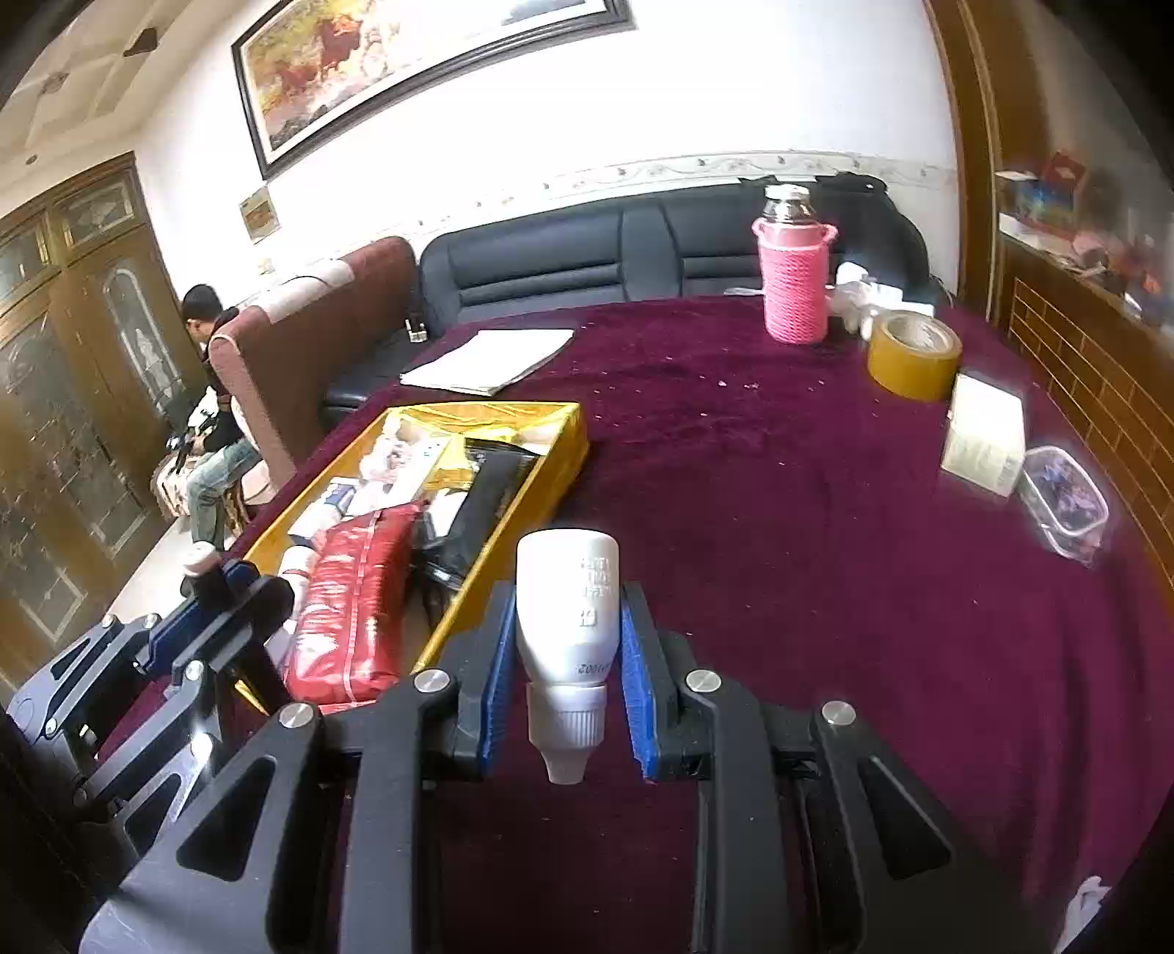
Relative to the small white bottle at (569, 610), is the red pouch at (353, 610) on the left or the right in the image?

left

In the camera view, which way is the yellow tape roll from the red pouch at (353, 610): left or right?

right

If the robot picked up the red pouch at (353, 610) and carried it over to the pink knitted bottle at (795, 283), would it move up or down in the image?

up

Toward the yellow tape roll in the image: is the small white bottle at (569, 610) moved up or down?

up

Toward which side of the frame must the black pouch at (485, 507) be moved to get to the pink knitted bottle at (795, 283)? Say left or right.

right

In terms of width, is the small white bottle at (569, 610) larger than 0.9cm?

Yes.

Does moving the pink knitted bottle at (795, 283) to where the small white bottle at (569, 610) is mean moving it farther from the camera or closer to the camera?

closer

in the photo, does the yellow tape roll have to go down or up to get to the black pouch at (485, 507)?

down

